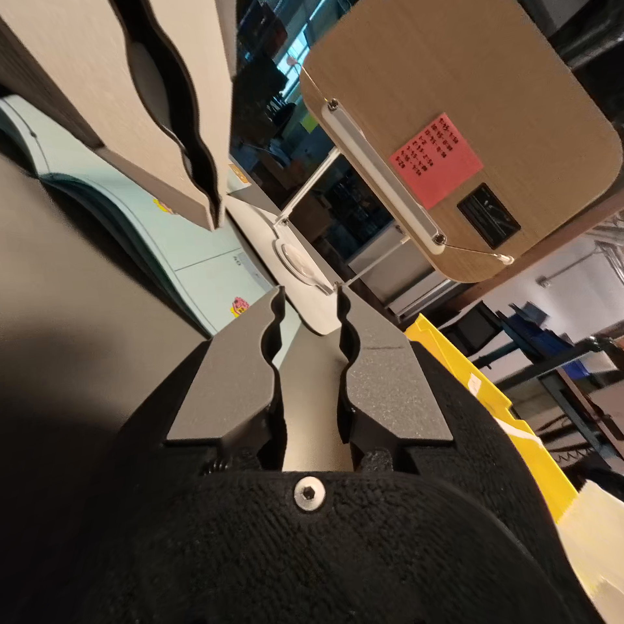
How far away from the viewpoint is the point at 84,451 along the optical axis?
0.332 feet

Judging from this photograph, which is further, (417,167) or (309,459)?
(417,167)

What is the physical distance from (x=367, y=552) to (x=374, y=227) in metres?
4.372

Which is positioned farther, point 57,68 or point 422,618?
point 57,68

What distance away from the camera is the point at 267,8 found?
3.567 m

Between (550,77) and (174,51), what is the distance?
1.325ft

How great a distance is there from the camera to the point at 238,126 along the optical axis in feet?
11.283

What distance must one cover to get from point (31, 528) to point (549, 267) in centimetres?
563.1

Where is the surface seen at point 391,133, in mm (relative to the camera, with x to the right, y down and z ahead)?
(93, -209, 306)

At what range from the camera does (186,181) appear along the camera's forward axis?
109mm

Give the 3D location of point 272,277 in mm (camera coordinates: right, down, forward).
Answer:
(-48, -42, 318)

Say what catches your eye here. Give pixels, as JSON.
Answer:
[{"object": "yellow bin", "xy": [473, 381]}]

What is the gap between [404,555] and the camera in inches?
1.68

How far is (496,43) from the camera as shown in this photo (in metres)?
0.288

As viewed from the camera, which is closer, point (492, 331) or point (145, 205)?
point (145, 205)

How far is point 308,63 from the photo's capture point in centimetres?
30.4

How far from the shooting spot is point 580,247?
3.948m

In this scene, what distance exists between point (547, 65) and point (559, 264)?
5.262 m
